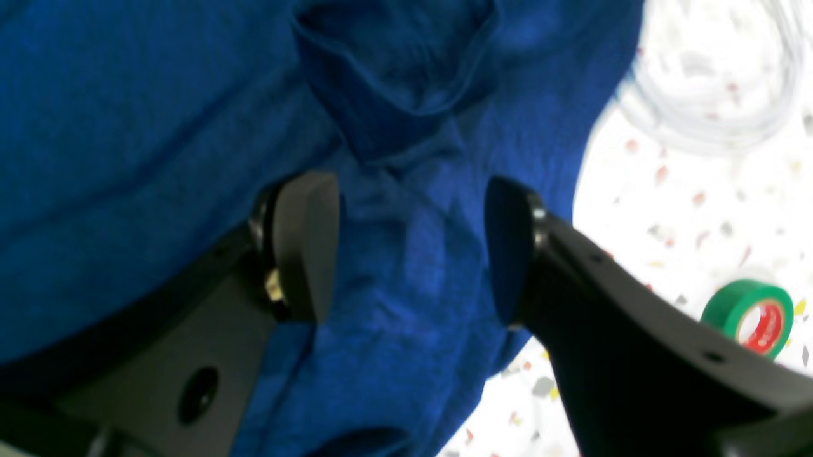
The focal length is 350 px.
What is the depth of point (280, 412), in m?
0.188
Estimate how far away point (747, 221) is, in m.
0.195
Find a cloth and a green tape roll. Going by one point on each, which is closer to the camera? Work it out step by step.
Cloth: pixel (176, 99), depth ≈ 15.7 cm
Green tape roll: pixel (746, 296), depth ≈ 19.1 cm
Depths: 15.7 < 19.1
Closer to the camera: cloth
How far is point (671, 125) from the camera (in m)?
0.181
